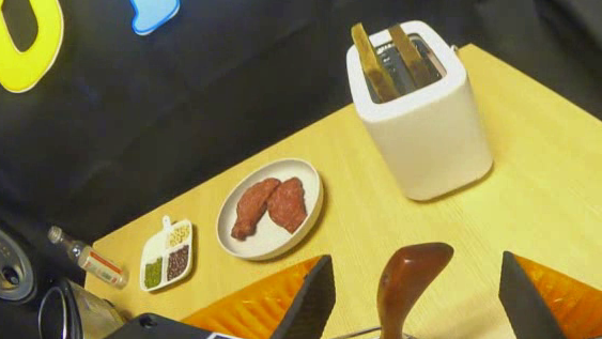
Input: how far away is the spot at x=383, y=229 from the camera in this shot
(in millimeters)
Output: Close to 409mm.
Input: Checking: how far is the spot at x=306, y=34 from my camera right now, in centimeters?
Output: It's 66.9cm away.
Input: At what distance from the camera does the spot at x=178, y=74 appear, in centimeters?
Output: The depth is 67.4cm.
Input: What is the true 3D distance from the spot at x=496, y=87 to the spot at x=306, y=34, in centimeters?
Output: Just about 40.5cm.
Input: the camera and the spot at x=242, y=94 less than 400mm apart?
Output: no
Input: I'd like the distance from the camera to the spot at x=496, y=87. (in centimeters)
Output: It's roughly 46.1cm from the lens.
